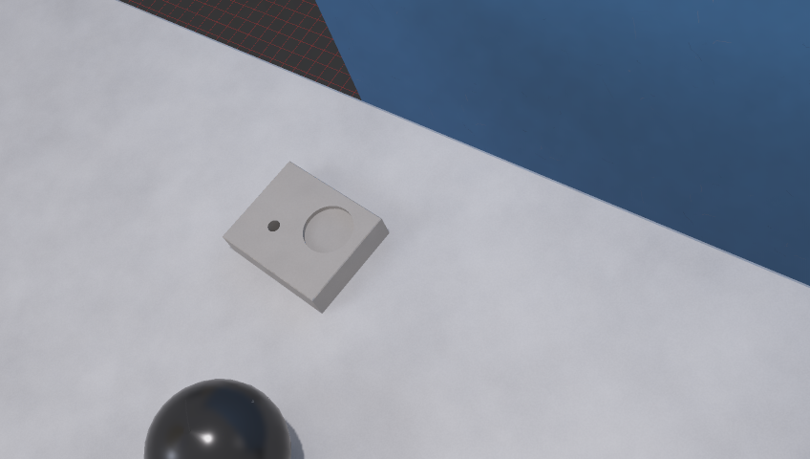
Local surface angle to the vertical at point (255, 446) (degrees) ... 38 degrees
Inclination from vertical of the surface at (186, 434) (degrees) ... 85 degrees
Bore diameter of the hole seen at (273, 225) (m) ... 0.007 meters
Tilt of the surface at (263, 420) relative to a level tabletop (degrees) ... 62 degrees
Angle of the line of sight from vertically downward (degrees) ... 32 degrees
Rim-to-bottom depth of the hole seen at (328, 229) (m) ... 0.003 meters
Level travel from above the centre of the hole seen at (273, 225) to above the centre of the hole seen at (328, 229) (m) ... 0.032 meters
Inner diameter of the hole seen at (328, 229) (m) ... 0.028 meters
